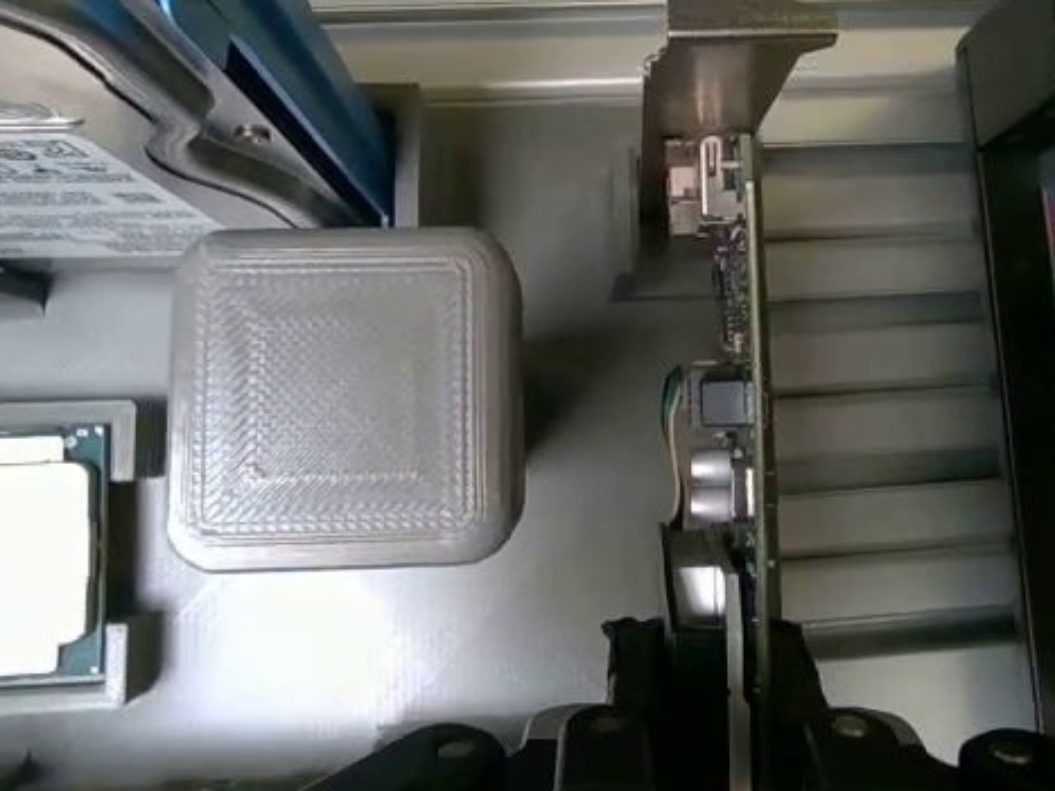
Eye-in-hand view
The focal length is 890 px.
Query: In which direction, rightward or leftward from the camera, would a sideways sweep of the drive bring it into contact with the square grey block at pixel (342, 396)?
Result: Rightward.
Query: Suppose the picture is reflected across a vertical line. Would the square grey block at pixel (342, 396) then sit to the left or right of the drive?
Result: Left.
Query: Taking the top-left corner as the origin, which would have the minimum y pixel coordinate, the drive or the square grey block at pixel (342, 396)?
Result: The drive.
